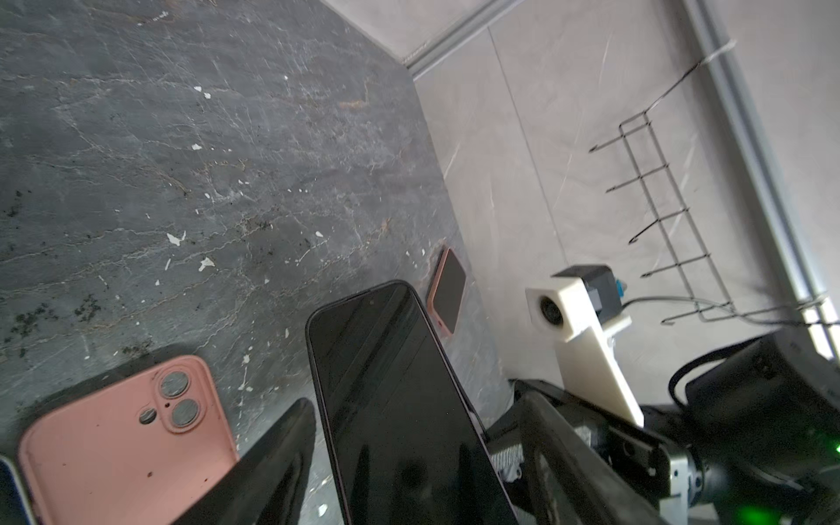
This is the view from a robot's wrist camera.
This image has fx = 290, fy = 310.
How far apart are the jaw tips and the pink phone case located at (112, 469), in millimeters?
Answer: About 176 millimeters
